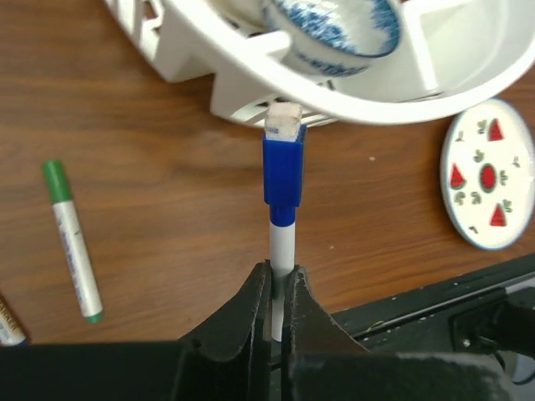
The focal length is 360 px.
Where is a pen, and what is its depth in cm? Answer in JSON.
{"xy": [65, 210], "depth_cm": 25.6}
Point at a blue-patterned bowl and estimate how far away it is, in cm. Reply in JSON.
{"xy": [341, 30], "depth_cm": 31.9}
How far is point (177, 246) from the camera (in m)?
0.304
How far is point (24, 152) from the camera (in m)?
0.252
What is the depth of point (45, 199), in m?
0.258
